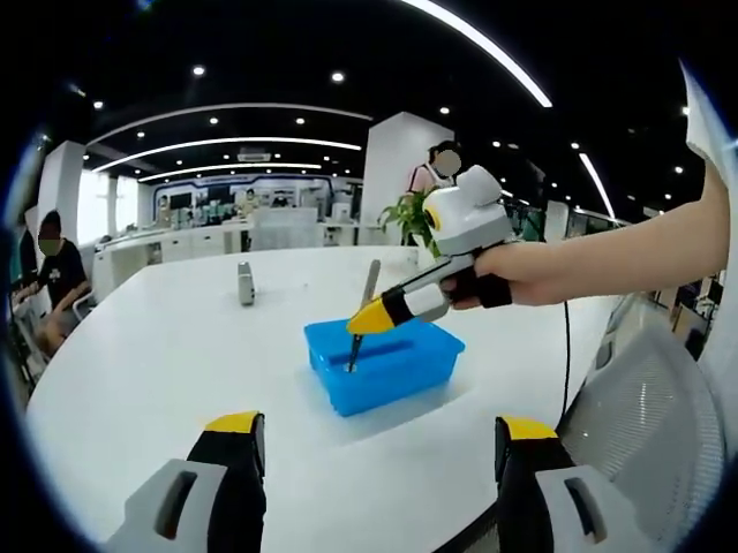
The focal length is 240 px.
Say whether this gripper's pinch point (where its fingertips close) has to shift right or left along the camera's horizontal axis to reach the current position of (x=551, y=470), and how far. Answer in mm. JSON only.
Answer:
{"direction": "right", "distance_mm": 50}

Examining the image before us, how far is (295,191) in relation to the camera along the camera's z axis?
14.504ft

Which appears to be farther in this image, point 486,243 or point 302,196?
point 302,196

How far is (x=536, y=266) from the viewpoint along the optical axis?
174 millimetres

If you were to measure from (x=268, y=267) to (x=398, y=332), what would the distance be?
574mm

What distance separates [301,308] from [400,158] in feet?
9.718

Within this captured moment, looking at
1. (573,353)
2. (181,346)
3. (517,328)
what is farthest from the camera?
(517,328)

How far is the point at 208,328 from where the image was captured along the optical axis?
345mm

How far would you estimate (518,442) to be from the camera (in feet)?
0.231

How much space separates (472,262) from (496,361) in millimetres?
222

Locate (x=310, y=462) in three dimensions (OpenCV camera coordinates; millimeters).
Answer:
(-61, 141, 169)

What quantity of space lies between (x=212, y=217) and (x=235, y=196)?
64.5 centimetres

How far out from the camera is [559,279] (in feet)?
0.540

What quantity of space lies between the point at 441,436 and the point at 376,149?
12.542 ft

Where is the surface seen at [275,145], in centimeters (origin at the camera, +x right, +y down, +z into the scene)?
(-217.3, -314.3, 389.9)

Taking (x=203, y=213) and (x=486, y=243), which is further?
(x=203, y=213)

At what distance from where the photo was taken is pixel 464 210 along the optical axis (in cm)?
19.5

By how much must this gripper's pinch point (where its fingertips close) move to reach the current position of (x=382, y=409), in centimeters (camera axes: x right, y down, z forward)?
(-0.3, 6.0, 12.8)

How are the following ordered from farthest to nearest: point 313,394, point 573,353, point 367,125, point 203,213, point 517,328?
1. point 203,213
2. point 367,125
3. point 517,328
4. point 573,353
5. point 313,394

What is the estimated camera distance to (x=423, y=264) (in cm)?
87.7

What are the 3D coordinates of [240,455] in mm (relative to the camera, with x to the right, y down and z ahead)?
(-50, 55, 62)

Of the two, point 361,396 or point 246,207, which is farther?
point 246,207

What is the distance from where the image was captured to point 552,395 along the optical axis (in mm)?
260

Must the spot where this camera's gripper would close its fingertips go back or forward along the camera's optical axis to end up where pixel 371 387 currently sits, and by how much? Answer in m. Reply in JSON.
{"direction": "forward", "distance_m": 0.109}

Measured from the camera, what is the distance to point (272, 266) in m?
0.759

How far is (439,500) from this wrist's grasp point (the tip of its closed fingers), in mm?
115

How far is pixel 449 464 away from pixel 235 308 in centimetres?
46.4
